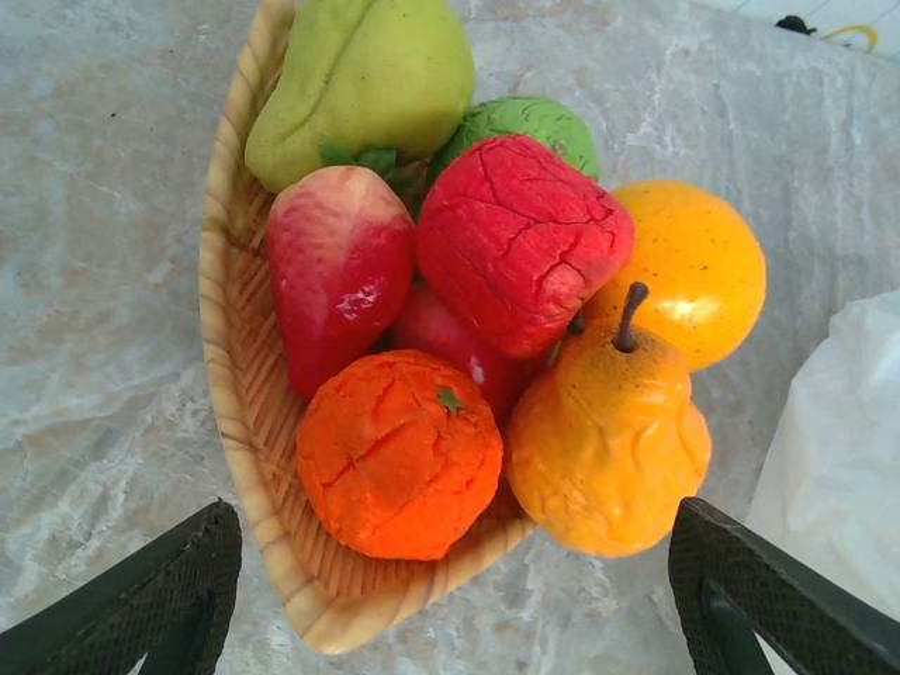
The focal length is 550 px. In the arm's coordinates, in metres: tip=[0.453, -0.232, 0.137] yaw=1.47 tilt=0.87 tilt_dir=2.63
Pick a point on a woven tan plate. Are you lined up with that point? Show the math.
Woven tan plate: pixel (342, 596)
Spot straight below the gripper: (362, 522)
Gap right in the picture: about -0.001 m
Gap up in the picture: about -0.019 m
Picture right, in the arm's axes = (cos(yaw), sin(yaw)) = (cos(1.47), sin(1.47)) = (0.101, 0.995)
Picture up, in the arm's axes = (-sin(yaw), cos(yaw)) = (-0.995, 0.101)
Move = gap right * picture right + gap up * picture up = -0.001 * (0.101, 0.995) + (-0.019) * (-0.995, 0.101) = (0.019, -0.003) m
Goal = tip + move = (0.453, -0.232) + (0.019, -0.003) = (0.472, -0.235) m
Length of the move = sqrt(0.019^2 + (-0.003)^2) = 0.019 m
Lined up (within 0.02 m)? 0.019 < 0.02, so yes
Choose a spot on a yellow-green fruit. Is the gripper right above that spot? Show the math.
Yellow-green fruit: pixel (380, 71)
Spot straight below the gripper: (362, 522)
Gap right in the picture: about -0.004 m
Gap up in the picture: about 0.135 m
Picture right, in the arm's axes = (cos(yaw), sin(yaw)) = (cos(1.47), sin(1.47)) = (0.101, 0.995)
Picture up, in the arm's axes = (-sin(yaw), cos(yaw)) = (-0.995, 0.101)
Move = gap right * picture right + gap up * picture up = -0.004 * (0.101, 0.995) + 0.135 * (-0.995, 0.101) = (-0.135, 0.010) m
Goal = tip + move = (0.453, -0.232) + (-0.135, 0.010) = (0.318, -0.222) m
Length of the move = sqrt((-0.135)^2 + 0.010^2) = 0.135 m
Lined up (within 0.02 m)? 0.135 >= 0.02, so no
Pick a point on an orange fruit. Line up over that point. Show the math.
Orange fruit: pixel (698, 256)
Spot straight below the gripper: (362, 522)
Gap right in the picture: about 0.107 m
Gap up in the picture: about 0.086 m
Picture right, in the arm's axes = (cos(yaw), sin(yaw)) = (cos(1.47), sin(1.47)) = (0.101, 0.995)
Picture up, in the arm's axes = (-sin(yaw), cos(yaw)) = (-0.995, 0.101)
Move = gap right * picture right + gap up * picture up = 0.107 * (0.101, 0.995) + 0.086 * (-0.995, 0.101) = (-0.075, 0.115) m
Goal = tip + move = (0.453, -0.232) + (-0.075, 0.115) = (0.378, -0.117) m
Length of the move = sqrt((-0.075)^2 + 0.115^2) = 0.137 m
Lined up before moving (within 0.02 m)? 0.137 >= 0.02, so no
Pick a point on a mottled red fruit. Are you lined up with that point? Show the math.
Mottled red fruit: pixel (521, 239)
Spot straight below the gripper: (362, 522)
Gap right in the picture: about 0.028 m
Gap up in the picture: about 0.070 m
Picture right, in the arm's axes = (cos(yaw), sin(yaw)) = (cos(1.47), sin(1.47)) = (0.101, 0.995)
Picture up, in the arm's axes = (-sin(yaw), cos(yaw)) = (-0.995, 0.101)
Move = gap right * picture right + gap up * picture up = 0.028 * (0.101, 0.995) + 0.070 * (-0.995, 0.101) = (-0.067, 0.035) m
Goal = tip + move = (0.453, -0.232) + (-0.067, 0.035) = (0.386, -0.197) m
Length of the move = sqrt((-0.067)^2 + 0.035^2) = 0.076 m
Lined up (within 0.02 m)? 0.076 >= 0.02, so no
